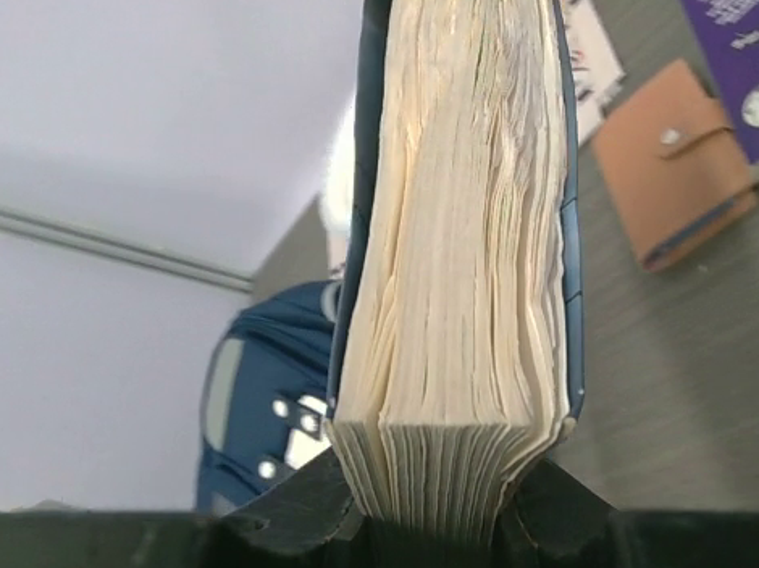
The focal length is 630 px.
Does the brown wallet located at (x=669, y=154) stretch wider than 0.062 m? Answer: yes
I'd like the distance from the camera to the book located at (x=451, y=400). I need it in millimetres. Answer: 82
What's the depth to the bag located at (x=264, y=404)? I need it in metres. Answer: 0.544
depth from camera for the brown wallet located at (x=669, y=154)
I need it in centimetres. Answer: 35.4
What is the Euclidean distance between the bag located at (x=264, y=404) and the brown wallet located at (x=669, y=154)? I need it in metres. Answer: 0.377
